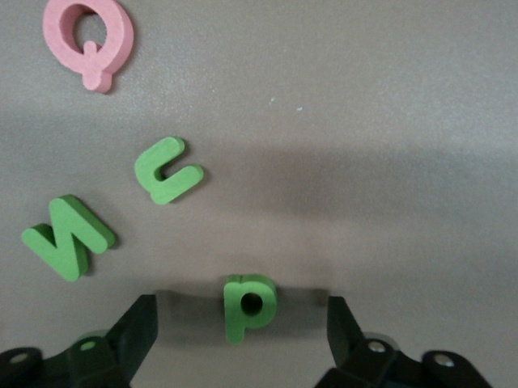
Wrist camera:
- In the end effector's frame, what displacement reaches the green zigzag letter at (x=76, y=230)? [inches] Just the number. Positive means right and down and forward.
= [-2.9, -1.9, -0.8]
